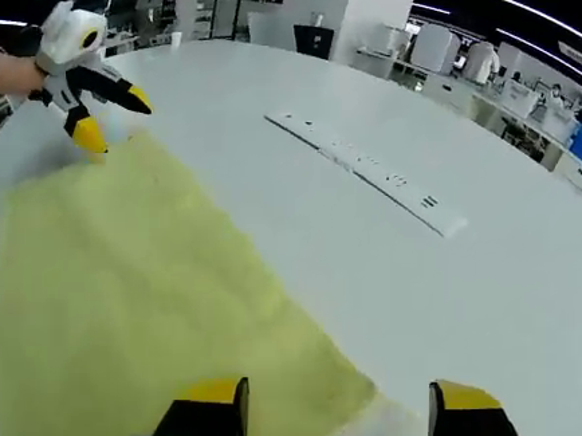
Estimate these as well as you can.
[request] Depth reading at the surface at (299,145)?
[reply] Estimated at 32.7 centimetres.
[request] Depth estimate for the garment at (120,294), please.
[reply] Around 14.4 centimetres.
[request] Taking the surface at (411,344) as the closer one, how much farther is the long white strip at (361,168)?
[reply] Close to 15.6 centimetres.
[request] Of the surface at (537,153) and the surface at (313,69), which has the smaller depth?
[reply] The surface at (313,69) is closer.
[request] Estimate how far the garment at (120,294) lies from the long white strip at (361,168) in the physical scene.
[reply] The distance is about 25.6 centimetres.
[request] Where along the depth axis is the surface at (128,387), counting from the camera?
[reply] 10.3 centimetres.
[request] Need depth of the surface at (326,57) from the camera.
[reply] Depth: 230.0 centimetres.
